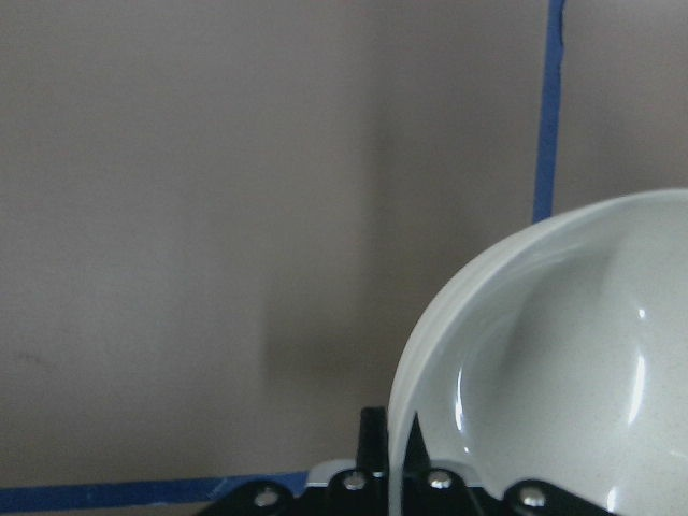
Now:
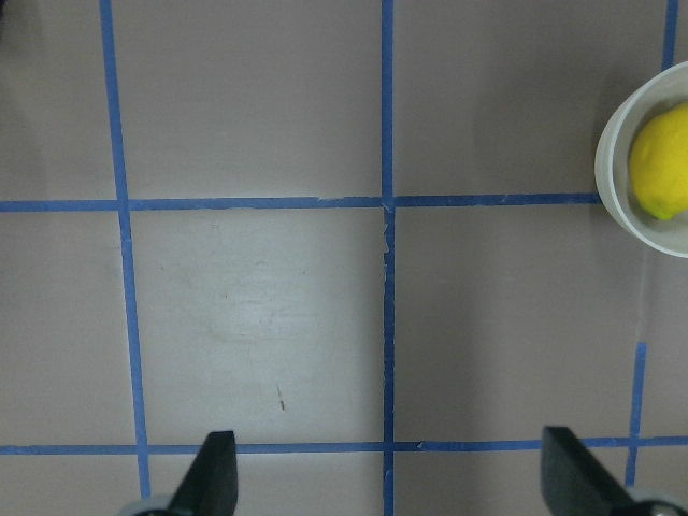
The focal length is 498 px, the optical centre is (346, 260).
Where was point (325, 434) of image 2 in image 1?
out of view
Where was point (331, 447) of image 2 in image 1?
out of view
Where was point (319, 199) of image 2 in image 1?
out of view
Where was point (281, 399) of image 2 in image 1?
out of view
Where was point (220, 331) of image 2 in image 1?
out of view
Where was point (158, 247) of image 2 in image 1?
out of view
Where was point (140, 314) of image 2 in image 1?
out of view
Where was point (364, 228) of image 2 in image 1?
out of view
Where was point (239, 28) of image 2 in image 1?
out of view
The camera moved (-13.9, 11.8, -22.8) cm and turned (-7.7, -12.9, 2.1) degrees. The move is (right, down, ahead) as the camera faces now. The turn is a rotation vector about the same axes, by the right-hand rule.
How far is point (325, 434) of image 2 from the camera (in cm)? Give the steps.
Same point in image 1: out of view, so can't triangulate
Estimated depth ≈ 48.7 cm
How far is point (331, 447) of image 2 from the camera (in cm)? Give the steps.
Same point in image 1: out of view, so can't triangulate
Estimated depth ≈ 49.0 cm
